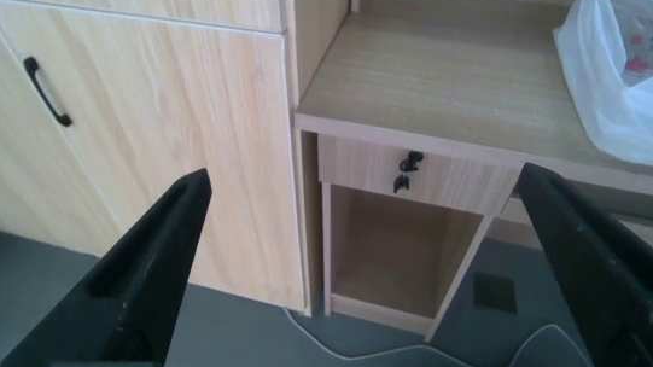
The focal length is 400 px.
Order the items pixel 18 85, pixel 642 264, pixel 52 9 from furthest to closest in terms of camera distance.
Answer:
pixel 18 85 > pixel 52 9 > pixel 642 264

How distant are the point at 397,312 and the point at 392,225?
229 millimetres

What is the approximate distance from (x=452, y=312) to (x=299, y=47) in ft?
2.586

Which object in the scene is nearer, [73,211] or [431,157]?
[431,157]

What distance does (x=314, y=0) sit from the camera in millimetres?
499

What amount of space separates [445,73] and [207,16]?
1.103 ft

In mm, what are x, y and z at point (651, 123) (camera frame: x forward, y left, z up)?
(426, -350, 64)

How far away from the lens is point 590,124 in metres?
0.478

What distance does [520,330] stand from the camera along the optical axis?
0.959 metres

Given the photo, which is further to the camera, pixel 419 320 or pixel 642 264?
pixel 419 320

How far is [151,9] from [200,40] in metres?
0.063

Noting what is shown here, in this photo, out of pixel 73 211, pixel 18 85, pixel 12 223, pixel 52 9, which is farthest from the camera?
pixel 12 223

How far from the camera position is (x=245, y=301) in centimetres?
100.9

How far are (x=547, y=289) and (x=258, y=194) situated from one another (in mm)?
825

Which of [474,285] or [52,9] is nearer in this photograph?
[52,9]

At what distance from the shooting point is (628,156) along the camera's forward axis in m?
0.456

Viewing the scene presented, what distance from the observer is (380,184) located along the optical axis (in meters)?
0.578

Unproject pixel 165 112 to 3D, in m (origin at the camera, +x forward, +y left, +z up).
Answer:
(0.566, 0.230, 0.101)

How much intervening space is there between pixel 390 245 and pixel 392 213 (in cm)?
10.0

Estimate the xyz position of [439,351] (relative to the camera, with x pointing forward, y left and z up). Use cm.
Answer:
(92.9, -27.2, -40.4)

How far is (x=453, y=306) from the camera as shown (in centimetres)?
99.8

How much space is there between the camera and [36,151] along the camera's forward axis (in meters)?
0.723

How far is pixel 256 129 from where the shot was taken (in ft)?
1.796
